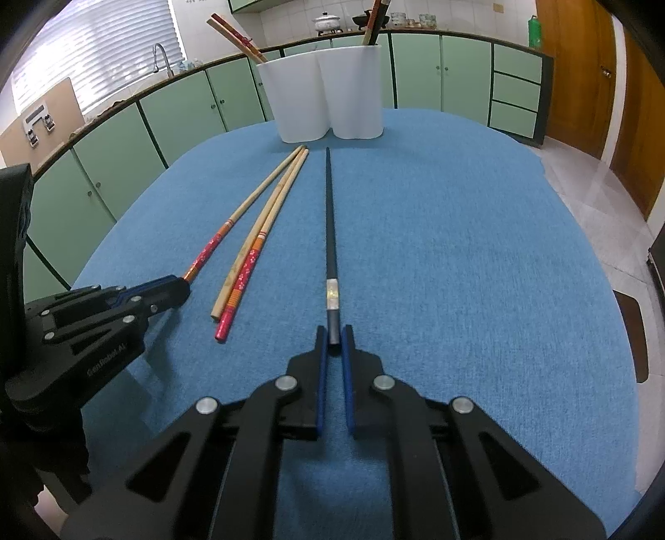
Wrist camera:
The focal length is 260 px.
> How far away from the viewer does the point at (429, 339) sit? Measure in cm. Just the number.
11.9
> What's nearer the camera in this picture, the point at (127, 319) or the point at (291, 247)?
point at (127, 319)
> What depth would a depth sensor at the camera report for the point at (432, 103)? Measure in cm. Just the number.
145.9
